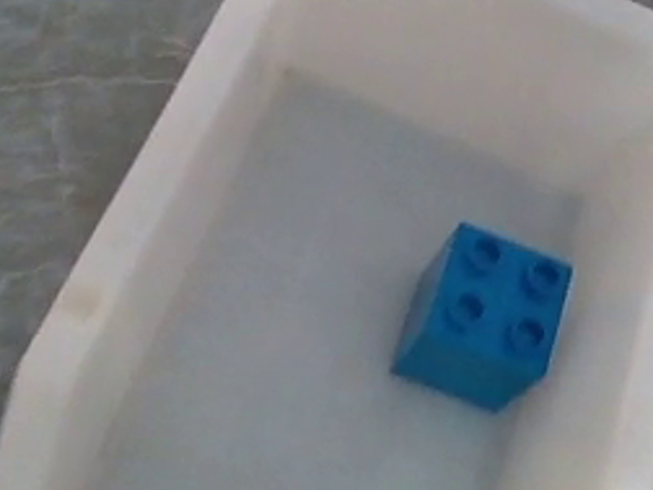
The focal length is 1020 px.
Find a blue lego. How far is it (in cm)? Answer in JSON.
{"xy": [478, 335], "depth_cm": 25.0}
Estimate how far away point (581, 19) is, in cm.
24.9
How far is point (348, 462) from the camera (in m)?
0.268
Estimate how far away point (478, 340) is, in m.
0.249
